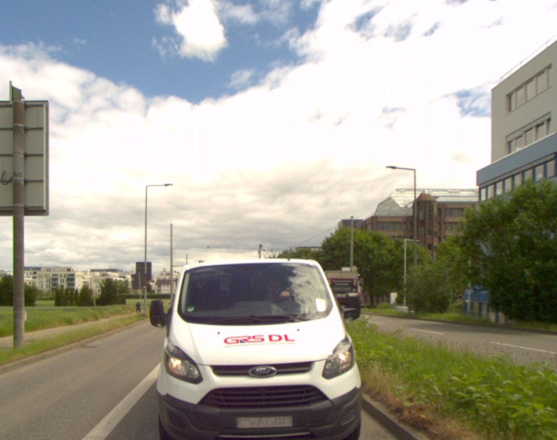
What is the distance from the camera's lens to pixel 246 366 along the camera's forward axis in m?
3.54

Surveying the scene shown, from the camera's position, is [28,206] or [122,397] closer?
[122,397]

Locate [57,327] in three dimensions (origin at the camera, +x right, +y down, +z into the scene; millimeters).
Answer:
(-16123, 7667, 29763)

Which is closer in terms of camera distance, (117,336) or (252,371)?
(252,371)

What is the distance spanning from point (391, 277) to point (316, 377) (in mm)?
68256

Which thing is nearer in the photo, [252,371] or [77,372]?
[252,371]

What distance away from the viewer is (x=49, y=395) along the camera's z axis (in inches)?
272

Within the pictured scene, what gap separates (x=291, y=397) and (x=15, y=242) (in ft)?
38.8

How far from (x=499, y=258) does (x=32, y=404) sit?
1841cm

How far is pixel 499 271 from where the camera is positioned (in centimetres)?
1985

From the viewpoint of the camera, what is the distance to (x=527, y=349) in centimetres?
1300

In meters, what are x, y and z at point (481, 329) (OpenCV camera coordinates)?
(8.73, 4.88, 19.98)

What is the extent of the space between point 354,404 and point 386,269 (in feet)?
232

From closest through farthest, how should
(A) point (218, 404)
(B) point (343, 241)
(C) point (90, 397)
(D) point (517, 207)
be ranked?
(A) point (218, 404) → (C) point (90, 397) → (D) point (517, 207) → (B) point (343, 241)

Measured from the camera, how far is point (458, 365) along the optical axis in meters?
7.07

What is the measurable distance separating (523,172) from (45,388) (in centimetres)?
4097

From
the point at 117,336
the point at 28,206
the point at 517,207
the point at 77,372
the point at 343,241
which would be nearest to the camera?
the point at 77,372

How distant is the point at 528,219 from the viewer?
18.4 meters

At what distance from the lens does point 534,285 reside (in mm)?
17474

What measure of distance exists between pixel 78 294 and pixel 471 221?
70.8 metres

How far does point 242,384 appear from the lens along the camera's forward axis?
134 inches

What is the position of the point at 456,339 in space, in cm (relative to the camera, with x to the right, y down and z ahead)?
(607, 422, 1574)

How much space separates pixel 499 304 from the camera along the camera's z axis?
2034cm
